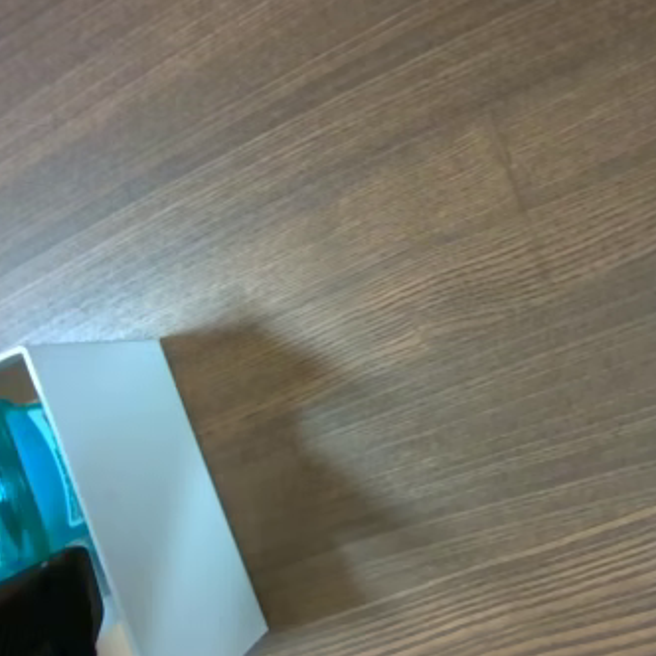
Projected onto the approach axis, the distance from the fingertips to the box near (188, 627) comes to 15 cm.
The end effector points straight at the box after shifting 12 cm to the left and 18 cm down.
